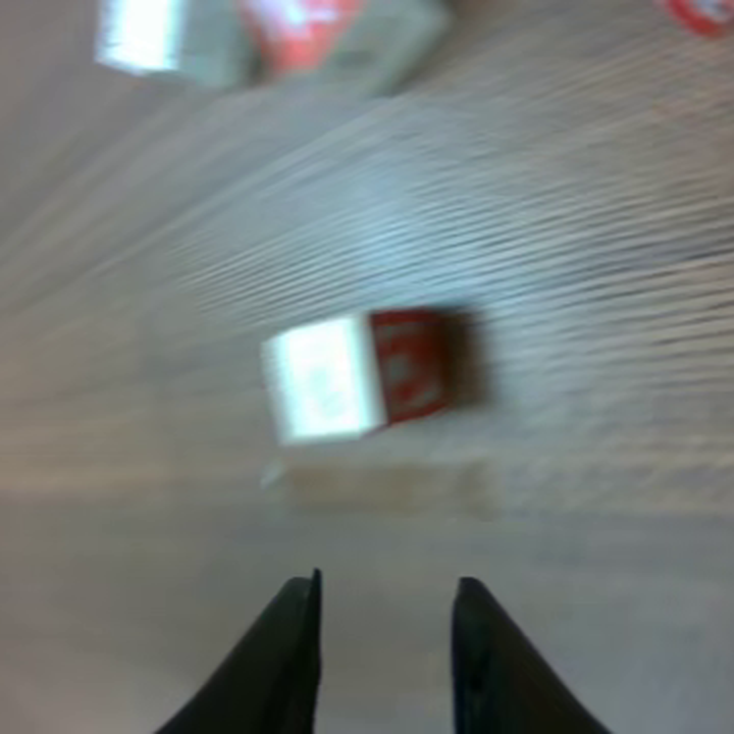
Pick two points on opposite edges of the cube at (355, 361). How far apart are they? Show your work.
Actual size ~ 2.9 cm
Endpoints: (346, 317), (370, 430)
Apparent size = sqrt((370 - 346)**2 + (430 - 317)**2) = 116 px
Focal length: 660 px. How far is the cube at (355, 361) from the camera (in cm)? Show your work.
Depth = focal length * actual size / apparent size = 660 * 2.9 / 116 = 16.5 cm
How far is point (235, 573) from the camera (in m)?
0.257
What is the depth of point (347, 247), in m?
0.200
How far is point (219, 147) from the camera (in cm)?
23.2
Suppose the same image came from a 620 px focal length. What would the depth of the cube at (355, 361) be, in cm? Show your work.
Depth = focal length * actual size / apparent size = 620 * 2.9 / 116 = 15.5 cm
